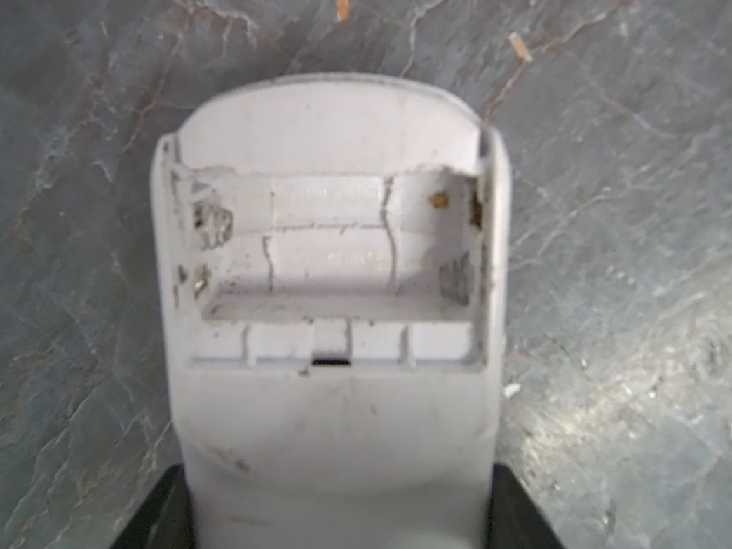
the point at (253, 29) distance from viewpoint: 101 millimeters.
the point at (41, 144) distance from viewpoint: 111 millimeters.
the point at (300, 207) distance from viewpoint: 82 millimeters.
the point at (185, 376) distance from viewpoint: 78 millimeters.
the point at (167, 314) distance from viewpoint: 77 millimeters.
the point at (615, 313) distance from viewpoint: 107 millimeters.
